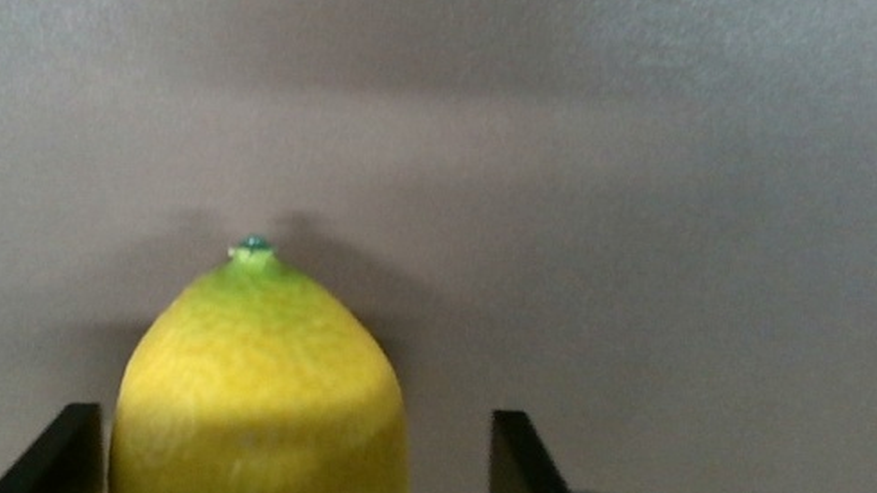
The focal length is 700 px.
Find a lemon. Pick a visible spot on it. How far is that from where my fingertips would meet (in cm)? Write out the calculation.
Where the fingertips would meet: pixel (297, 446), depth ≈ 16.4 cm
Lemon: pixel (257, 461), depth ≈ 11.9 cm
Forward = object depth - fingertip depth = 11.9 - 16.4 = -4.5 cm
Right of the fingertips ≈ -0.4 cm
Down from the fingertips ≈ -1.4 cm
Distance = sqrt(forward^2 + right^2 + down^2) = sqrt((-4.5)^2 + (-0.4)^2 + (-1.4)^2) = 4.7 cm
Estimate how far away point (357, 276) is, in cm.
17.1
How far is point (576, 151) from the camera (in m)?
0.164
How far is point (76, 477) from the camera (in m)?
0.138
